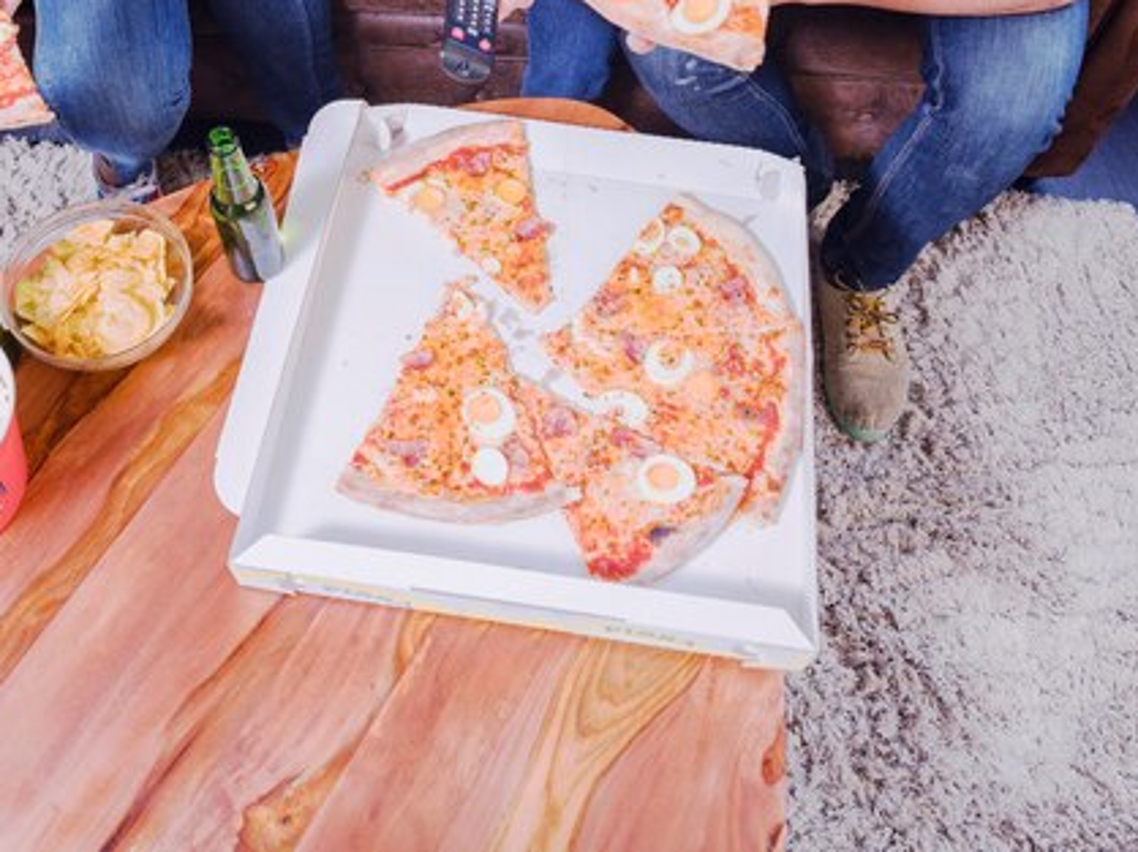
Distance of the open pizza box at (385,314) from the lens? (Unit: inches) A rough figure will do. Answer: 51 inches.
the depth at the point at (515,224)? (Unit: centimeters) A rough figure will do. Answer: 132 centimeters.
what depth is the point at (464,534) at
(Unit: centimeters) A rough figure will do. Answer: 118 centimeters.
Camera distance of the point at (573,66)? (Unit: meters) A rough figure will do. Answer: 1.61 meters.
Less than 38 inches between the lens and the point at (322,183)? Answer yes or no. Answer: No.
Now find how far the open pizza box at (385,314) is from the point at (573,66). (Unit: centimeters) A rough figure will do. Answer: 45 centimeters.
